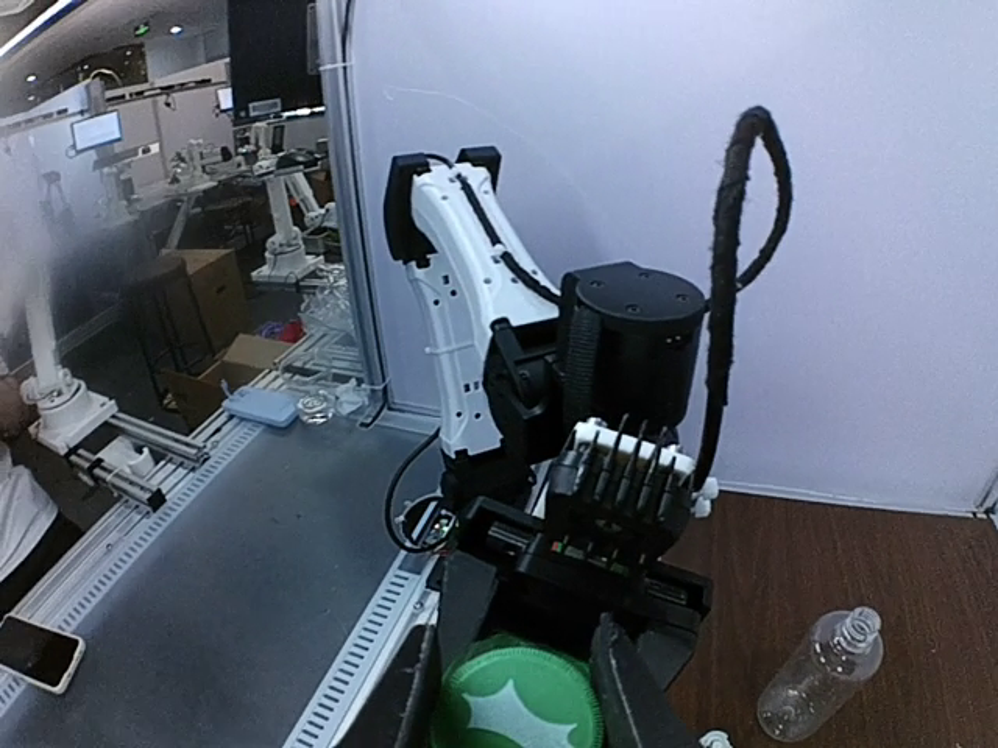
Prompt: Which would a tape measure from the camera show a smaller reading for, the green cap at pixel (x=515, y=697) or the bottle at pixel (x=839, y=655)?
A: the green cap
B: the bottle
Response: A

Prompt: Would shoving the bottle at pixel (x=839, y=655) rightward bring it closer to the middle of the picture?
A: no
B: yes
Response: A

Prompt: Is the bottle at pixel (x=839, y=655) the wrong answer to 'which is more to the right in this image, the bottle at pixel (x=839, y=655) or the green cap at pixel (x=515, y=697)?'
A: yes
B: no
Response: B

